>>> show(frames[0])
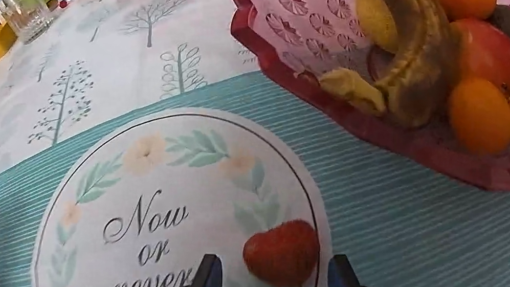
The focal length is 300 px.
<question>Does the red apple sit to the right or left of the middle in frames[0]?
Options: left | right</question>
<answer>right</answer>
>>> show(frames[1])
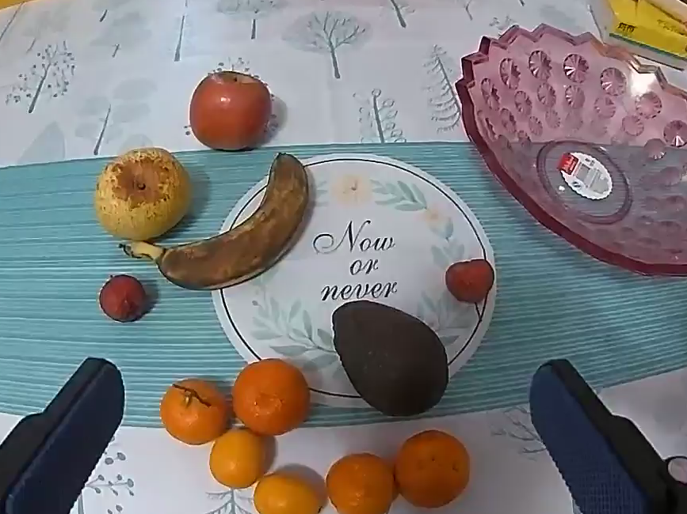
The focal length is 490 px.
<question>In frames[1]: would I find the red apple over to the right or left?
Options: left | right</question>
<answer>left</answer>
